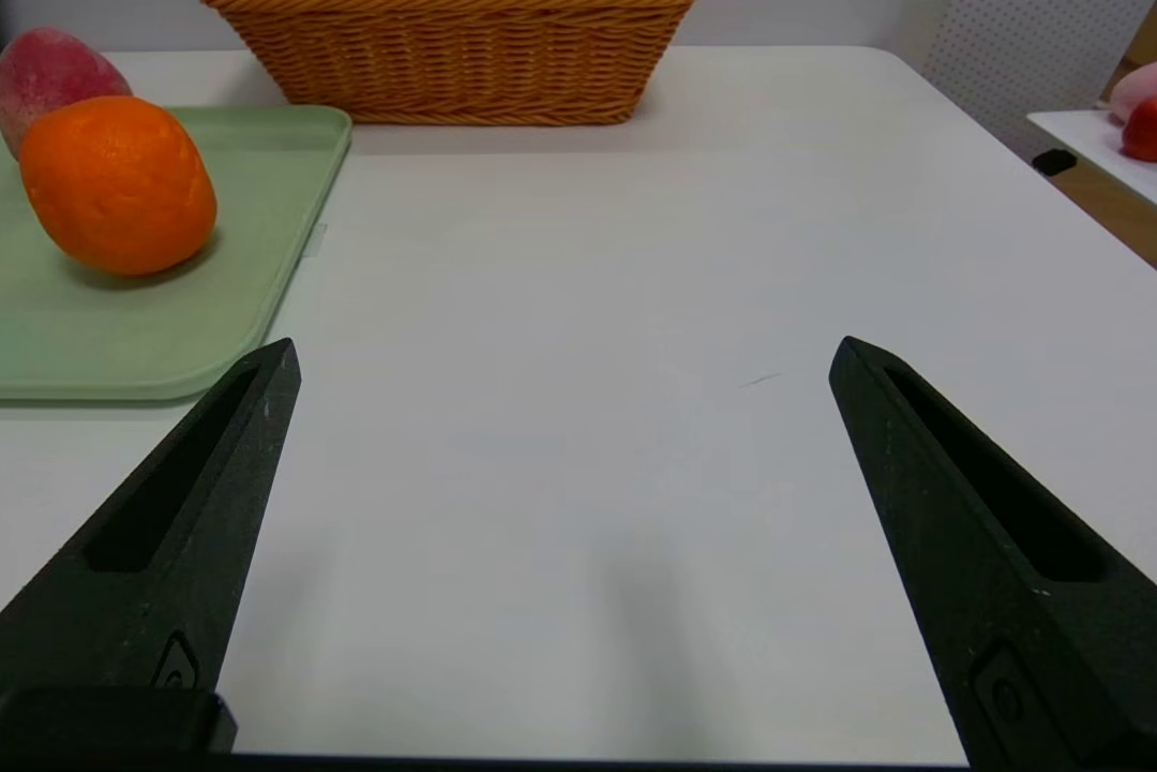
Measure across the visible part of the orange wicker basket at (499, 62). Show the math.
True size ≈ 24.1 cm
Edges: (261, 62), (657, 62)
Size in the image = 657 - 261 = 396 px
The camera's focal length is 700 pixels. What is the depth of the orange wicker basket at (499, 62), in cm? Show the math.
Distance from the camera = focal length * true size / size in the image = 700 * 24.1 / 396 = 42.6 cm
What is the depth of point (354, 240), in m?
0.352
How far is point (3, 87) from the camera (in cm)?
34.5
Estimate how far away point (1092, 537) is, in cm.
8.2
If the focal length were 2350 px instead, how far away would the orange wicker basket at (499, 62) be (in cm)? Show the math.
Distance from the camera = focal length * true size / size in the image = 2350 * 24.1 / 396 = 143.0 cm
